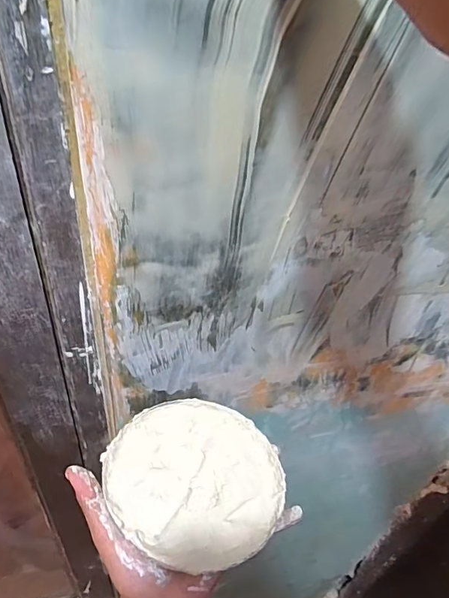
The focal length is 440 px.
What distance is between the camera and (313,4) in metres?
0.317

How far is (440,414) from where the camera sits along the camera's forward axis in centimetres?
68.5

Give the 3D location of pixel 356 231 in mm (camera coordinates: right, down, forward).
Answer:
(119, -58, 432)

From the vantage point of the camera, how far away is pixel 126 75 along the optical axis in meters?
0.310

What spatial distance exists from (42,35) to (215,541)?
0.363m

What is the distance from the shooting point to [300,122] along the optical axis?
0.357 metres

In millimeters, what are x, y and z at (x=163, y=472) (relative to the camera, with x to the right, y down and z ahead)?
(-53, 150, 361)

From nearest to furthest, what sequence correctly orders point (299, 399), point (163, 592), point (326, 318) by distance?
point (163, 592) < point (326, 318) < point (299, 399)

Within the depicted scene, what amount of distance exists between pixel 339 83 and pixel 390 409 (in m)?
0.452

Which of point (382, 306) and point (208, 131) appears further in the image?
point (382, 306)

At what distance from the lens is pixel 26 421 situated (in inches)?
19.18

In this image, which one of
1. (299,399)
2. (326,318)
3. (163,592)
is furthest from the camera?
(299,399)

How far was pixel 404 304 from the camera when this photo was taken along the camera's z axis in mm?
509

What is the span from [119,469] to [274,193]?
0.264 meters

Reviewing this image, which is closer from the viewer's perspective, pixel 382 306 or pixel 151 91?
pixel 151 91

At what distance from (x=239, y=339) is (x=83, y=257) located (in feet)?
0.613

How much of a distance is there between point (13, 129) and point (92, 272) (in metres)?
0.120

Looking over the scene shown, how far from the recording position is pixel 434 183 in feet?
1.387

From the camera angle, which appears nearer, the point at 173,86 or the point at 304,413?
the point at 173,86

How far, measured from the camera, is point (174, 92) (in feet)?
1.059

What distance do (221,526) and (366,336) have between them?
0.285 meters

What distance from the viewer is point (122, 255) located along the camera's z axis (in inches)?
15.15

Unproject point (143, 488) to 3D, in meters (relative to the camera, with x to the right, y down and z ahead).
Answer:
(-0.068, 0.159, 0.347)
